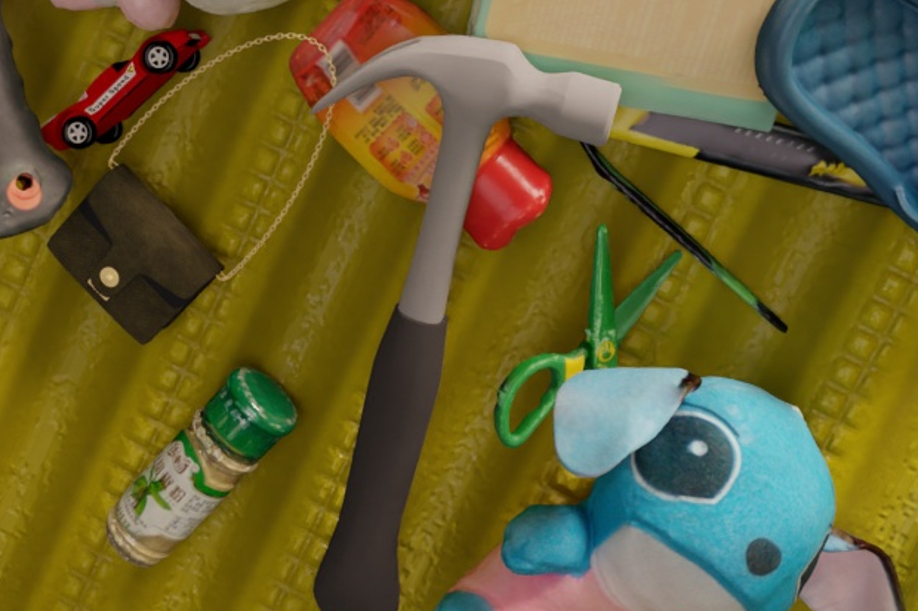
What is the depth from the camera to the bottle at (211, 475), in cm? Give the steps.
Edge pixels: (279, 384), (117, 552)
True size across the view ≈ 11.6 cm
Size in the image = √((279 − 117)² + (552 − 384)²) = 233 px
Focal length ≈ 1360 px
Distance from the camera = focal length × true size ÷ size in the image = 1360 × 11.6 ÷ 233 = 67.7 cm
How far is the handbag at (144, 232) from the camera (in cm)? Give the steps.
Edge pixels: (318, 44), (94, 301)
True size across the view ≈ 16.1 cm
Size in the image = √((318 − 94)² + (301 − 44)²) = 341 px
Distance from the camera = focal length × true size ÷ size in the image = 1360 × 16.1 ÷ 341 = 64.2 cm
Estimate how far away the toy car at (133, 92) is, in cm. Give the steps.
Edge pixels: (56, 151), (191, 30)
True size across the view ≈ 8.8 cm
Size in the image = √((191 − 56)² + (151 − 30)²) = 181 px
Distance from the camera = focal length × true size ÷ size in the image = 1360 × 8.8 ÷ 181 = 66.1 cm
